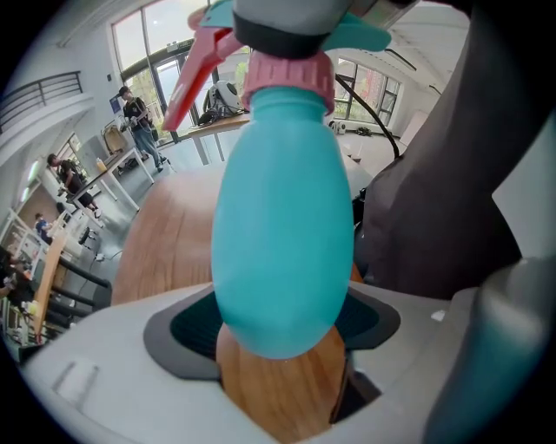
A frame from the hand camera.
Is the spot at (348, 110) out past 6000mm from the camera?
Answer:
no
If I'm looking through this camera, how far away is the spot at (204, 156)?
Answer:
1075mm
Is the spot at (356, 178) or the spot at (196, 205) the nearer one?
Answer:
the spot at (196, 205)
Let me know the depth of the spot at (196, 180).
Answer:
424mm
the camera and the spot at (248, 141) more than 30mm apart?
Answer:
yes
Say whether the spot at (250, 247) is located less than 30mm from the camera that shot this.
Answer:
no
